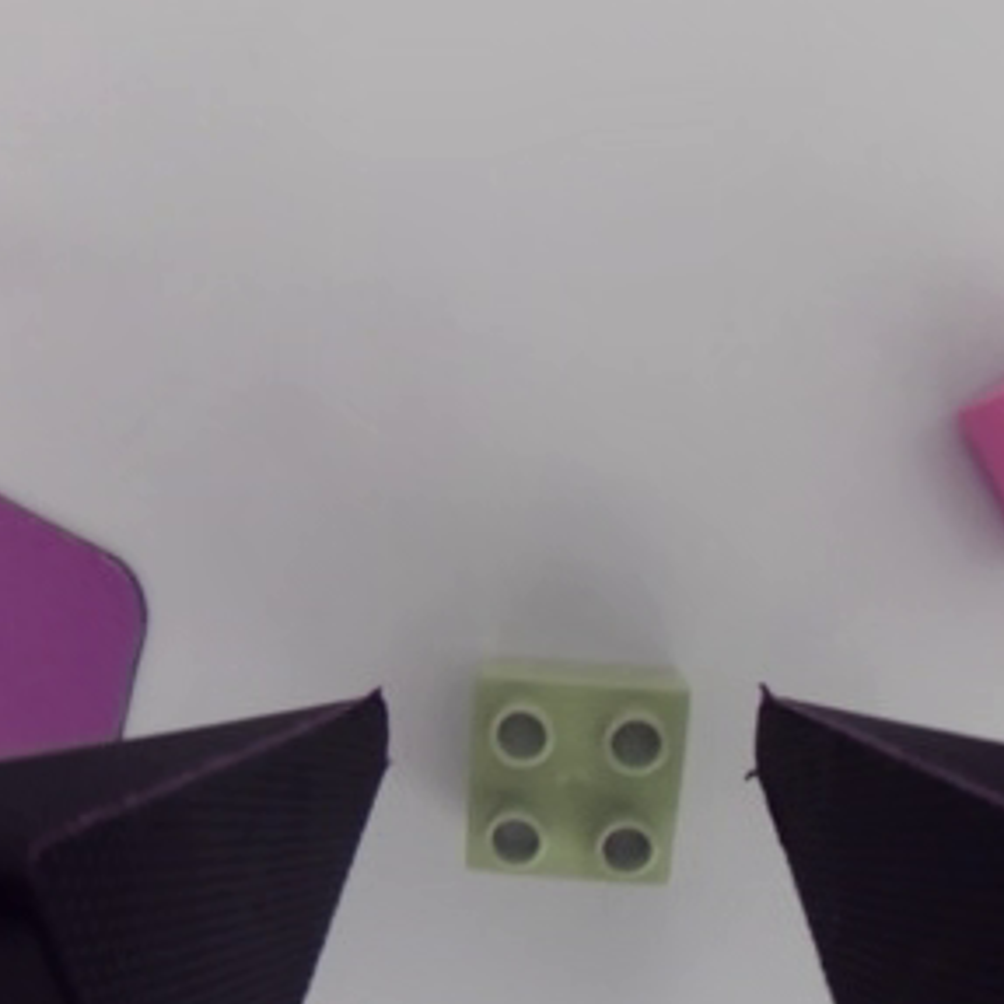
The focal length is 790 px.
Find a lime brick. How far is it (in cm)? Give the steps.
Location: (578, 771)
Edges: (475, 762), (684, 779)
Size in the image = √((684 - 475)² + (779 - 762)²) = 210 px
Real size ≈ 3.1 cm
Depth = focal length · real size / size in the image = 790 · 3.1 / 210 = 11.7 cm
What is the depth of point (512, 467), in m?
0.13
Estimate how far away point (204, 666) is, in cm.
13.5
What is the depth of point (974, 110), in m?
0.13
